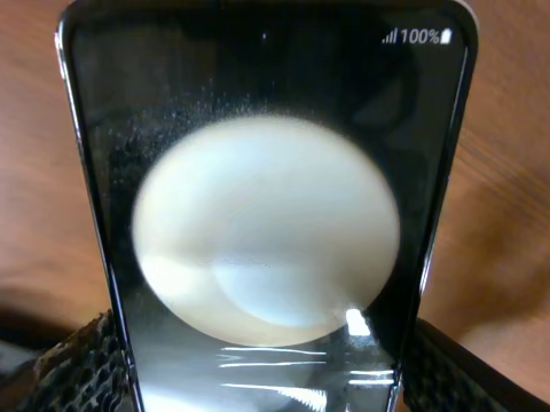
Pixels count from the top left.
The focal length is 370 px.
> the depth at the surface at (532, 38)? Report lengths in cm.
About 36.8 centimeters
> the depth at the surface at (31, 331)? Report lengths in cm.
About 36.0 centimeters
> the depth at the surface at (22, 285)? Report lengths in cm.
About 34.7 centimeters
